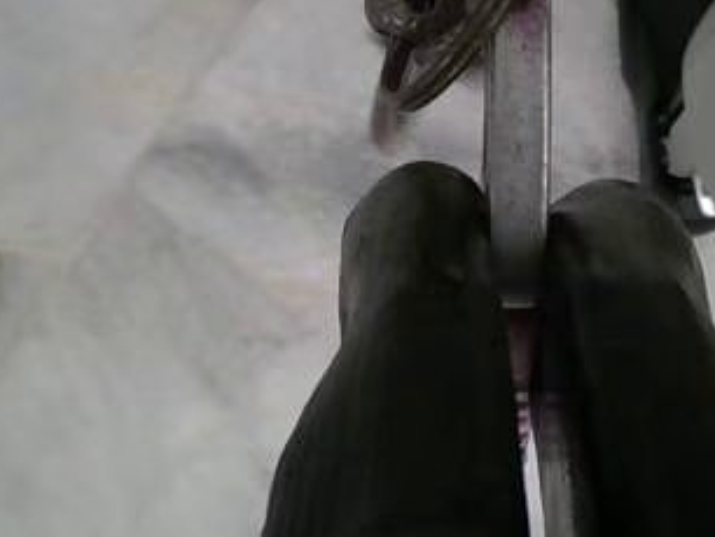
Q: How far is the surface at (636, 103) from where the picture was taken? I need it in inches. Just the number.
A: 23.3
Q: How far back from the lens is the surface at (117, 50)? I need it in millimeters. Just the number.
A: 668
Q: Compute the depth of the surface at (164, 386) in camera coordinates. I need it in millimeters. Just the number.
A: 744
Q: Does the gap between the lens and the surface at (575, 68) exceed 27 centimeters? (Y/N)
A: Y
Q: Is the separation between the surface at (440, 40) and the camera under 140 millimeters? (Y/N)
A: Y
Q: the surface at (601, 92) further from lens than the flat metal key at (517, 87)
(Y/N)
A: Y
